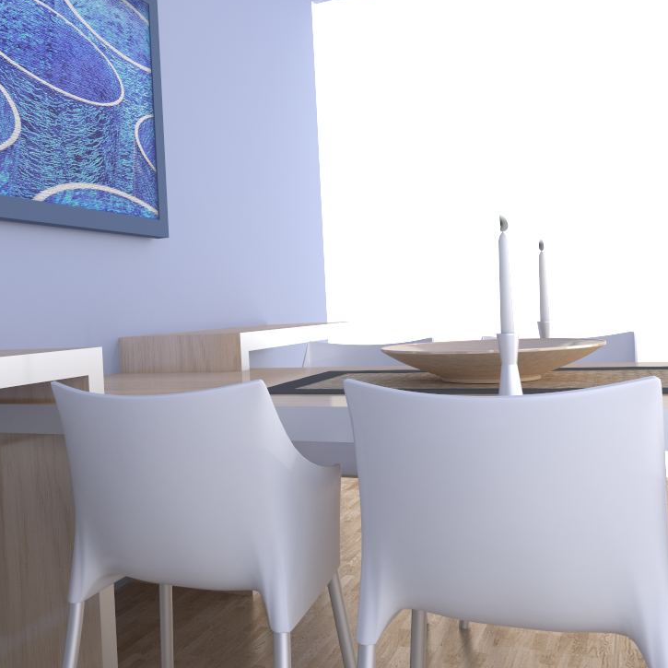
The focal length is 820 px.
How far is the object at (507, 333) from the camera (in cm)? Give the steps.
Edges: (504, 217), (511, 395)
Physical span ≈ 33.3 cm
Span in pixels = √((511 - 504)² + (395 - 217)²) = 178 px
Distance = focal length · physical span / span in pixels = 820 · 33.3 / 178 = 153.4 cm
